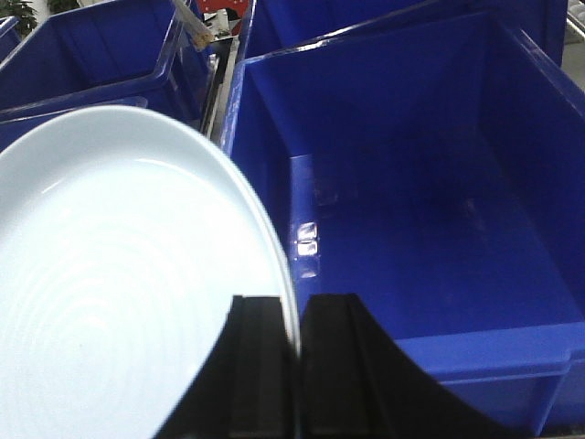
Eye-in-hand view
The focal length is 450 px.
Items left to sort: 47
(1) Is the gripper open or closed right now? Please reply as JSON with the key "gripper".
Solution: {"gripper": "closed"}
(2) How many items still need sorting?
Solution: 47 items
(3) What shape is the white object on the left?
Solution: Round, like a disc
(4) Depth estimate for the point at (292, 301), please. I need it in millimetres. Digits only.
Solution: 109
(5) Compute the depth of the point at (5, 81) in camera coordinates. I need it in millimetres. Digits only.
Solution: 823
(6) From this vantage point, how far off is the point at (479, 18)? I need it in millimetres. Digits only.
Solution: 577
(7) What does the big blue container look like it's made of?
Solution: It seems to be made of plastic.
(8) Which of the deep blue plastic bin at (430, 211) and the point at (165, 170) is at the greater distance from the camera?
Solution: deep blue plastic bin at (430, 211)
